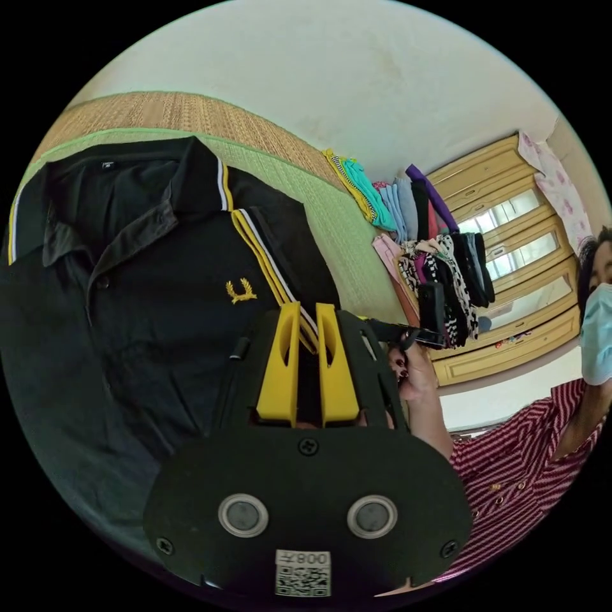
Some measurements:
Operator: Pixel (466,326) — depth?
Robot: 58.9 cm.
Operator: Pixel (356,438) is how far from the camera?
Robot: 5.0 cm.
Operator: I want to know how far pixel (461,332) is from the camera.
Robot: 60.0 cm.
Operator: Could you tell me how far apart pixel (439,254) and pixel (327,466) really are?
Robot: 81.9 cm.
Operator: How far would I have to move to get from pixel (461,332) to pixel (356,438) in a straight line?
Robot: 83.3 cm.
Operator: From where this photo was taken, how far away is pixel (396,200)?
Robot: 101.6 cm.
